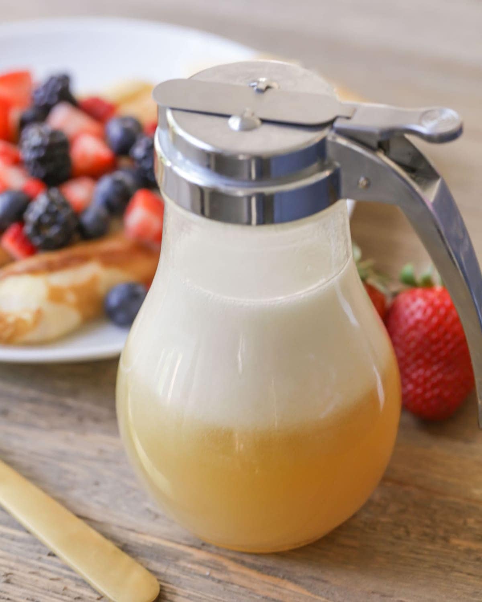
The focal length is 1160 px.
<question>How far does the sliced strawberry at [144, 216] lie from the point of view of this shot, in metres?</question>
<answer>0.485 metres or so.</answer>
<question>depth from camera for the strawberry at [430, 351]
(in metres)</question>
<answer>That's 0.401 metres.</answer>
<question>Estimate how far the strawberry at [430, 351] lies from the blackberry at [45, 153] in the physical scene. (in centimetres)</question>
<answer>My estimate is 20.2 centimetres.</answer>
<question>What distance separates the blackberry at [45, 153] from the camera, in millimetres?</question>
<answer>Depth: 507 millimetres.</answer>
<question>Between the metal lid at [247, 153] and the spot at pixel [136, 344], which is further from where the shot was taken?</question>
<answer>I think the spot at pixel [136, 344].</answer>
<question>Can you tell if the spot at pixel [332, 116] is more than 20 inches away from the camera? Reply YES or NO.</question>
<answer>NO.</answer>
